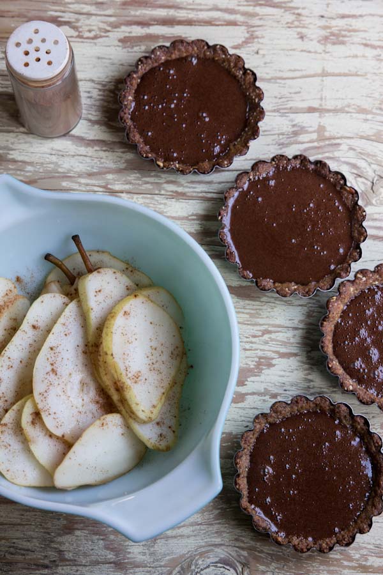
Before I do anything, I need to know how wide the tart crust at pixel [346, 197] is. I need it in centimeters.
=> About 10.7 cm.
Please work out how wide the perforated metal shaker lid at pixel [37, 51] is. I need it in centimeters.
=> Close to 4.2 cm.
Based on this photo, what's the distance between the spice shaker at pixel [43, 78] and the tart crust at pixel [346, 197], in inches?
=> They're about 9.5 in apart.
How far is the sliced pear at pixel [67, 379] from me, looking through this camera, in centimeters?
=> The sliced pear at pixel [67, 379] sits about 58.5 cm away.
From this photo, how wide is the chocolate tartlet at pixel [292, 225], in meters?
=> Maybe 0.100 m.
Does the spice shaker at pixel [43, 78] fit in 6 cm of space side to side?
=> Yes.
